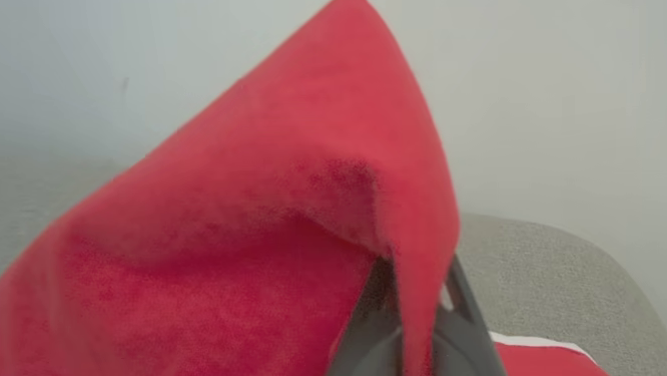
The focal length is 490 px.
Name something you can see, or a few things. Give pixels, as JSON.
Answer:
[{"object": "red garment", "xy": [213, 319]}]

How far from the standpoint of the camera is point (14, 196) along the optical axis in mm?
266

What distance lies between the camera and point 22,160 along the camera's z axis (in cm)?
28.7

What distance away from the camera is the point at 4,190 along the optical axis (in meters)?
0.268

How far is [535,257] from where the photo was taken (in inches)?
12.42

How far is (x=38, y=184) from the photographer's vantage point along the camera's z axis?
0.900 feet

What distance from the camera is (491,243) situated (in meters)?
0.330
